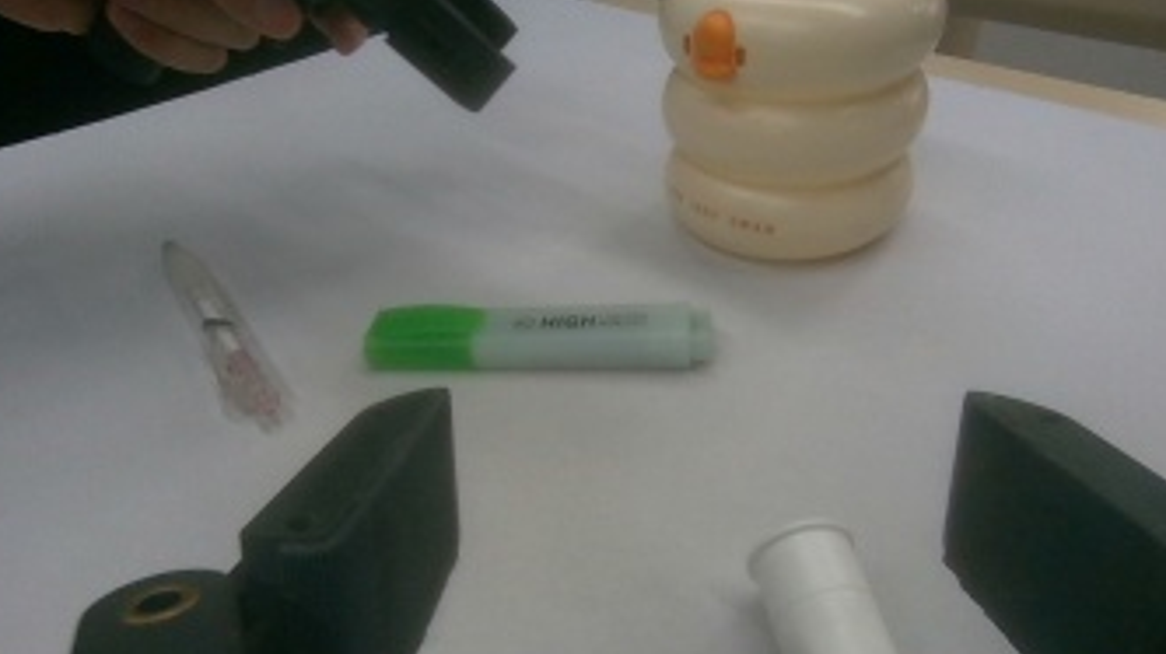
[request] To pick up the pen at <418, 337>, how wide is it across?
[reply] 2.1 cm.
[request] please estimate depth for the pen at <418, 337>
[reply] 26.6 cm.
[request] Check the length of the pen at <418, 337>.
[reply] 12.1 cm.
